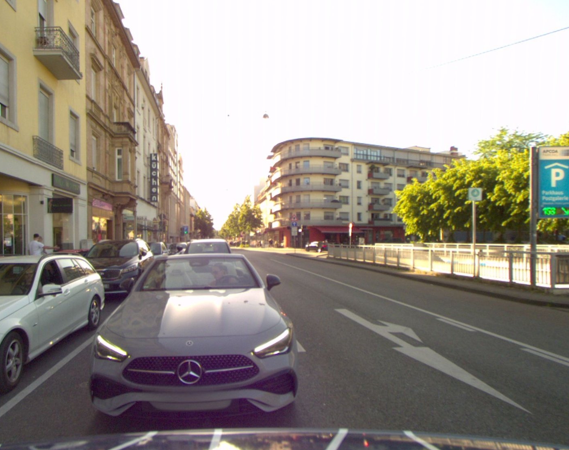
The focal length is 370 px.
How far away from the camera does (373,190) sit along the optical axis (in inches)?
2725

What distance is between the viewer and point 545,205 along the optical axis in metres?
11.8

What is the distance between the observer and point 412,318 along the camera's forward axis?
321 inches

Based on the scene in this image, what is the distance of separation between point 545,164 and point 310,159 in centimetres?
5248

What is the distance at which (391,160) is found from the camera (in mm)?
73286

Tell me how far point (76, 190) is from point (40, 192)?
9.92ft

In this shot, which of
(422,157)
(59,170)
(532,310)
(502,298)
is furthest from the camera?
(422,157)

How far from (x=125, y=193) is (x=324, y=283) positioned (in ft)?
48.8

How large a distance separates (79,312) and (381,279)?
1297cm

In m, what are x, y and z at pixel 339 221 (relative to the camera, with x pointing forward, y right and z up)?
(63.91, 8.31, 0.42)

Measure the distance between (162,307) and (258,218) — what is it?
250 feet

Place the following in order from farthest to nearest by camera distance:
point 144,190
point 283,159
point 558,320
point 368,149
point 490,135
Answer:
point 368,149 > point 283,159 > point 490,135 > point 144,190 > point 558,320

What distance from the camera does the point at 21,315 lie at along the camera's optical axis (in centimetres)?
386

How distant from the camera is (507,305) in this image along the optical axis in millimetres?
10772

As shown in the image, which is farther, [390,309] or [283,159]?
[283,159]

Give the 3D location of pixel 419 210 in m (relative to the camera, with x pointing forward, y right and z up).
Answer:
(35.30, 11.35, 1.17)

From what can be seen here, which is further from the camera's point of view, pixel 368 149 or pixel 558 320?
pixel 368 149

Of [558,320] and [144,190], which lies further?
[144,190]

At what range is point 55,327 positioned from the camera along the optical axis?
4.59 meters

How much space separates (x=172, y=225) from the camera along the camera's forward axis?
2125 inches

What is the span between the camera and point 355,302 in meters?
10.1

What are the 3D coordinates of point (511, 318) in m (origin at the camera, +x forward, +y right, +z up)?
(8.86, 4.73, -2.04)

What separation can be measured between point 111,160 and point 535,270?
2146cm
